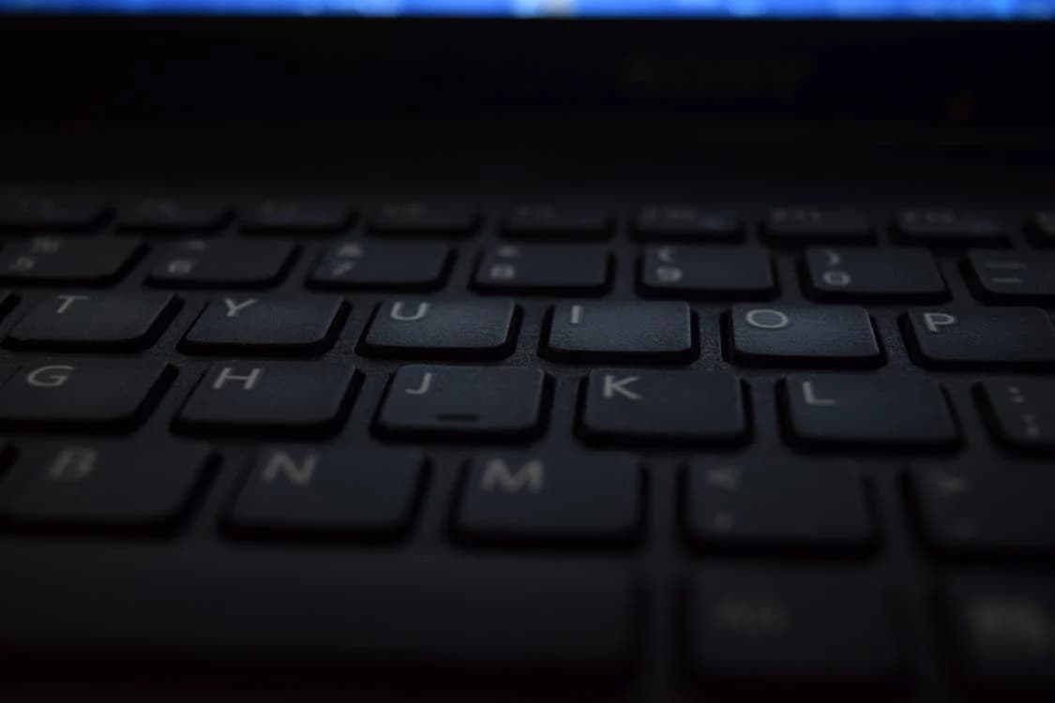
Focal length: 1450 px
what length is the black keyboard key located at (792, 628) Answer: 0.015 m
